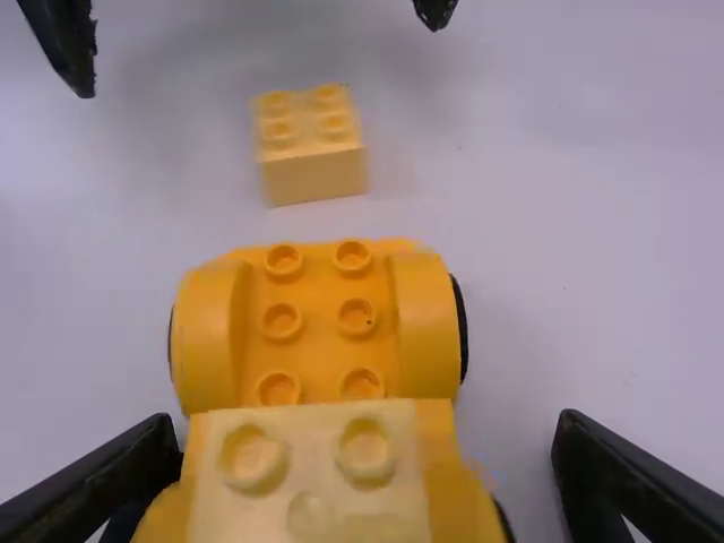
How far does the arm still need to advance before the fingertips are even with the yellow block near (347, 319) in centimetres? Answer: 1.2
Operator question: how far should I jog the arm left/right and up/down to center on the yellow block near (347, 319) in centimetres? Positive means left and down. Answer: [0.4, -2.3]
